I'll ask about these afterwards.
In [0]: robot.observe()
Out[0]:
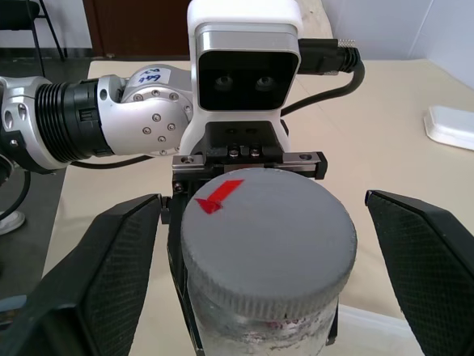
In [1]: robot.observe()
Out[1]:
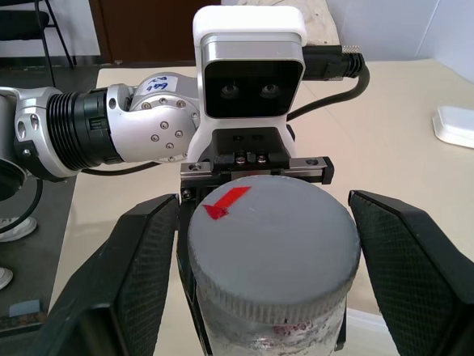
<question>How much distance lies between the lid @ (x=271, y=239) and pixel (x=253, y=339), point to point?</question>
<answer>2.6cm</answer>
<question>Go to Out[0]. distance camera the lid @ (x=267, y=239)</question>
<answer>7.8cm</answer>
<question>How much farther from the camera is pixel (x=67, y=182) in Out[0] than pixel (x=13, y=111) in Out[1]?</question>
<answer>14.8cm</answer>
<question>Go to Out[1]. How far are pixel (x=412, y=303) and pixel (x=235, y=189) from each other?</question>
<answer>5.6cm</answer>
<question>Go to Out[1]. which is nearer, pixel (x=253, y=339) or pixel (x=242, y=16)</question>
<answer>pixel (x=253, y=339)</answer>
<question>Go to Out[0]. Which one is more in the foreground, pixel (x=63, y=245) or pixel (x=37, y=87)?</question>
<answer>pixel (x=37, y=87)</answer>
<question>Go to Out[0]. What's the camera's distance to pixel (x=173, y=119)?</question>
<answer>21.8cm</answer>
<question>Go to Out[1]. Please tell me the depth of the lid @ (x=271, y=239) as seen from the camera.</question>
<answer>8.7cm</answer>
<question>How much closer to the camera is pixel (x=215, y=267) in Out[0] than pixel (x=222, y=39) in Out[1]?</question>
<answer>5.6cm</answer>
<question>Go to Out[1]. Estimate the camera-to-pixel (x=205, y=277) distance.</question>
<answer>7.9cm</answer>
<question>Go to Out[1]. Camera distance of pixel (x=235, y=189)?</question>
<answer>10.2cm</answer>
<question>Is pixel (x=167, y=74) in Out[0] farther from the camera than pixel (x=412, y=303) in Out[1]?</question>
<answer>yes</answer>
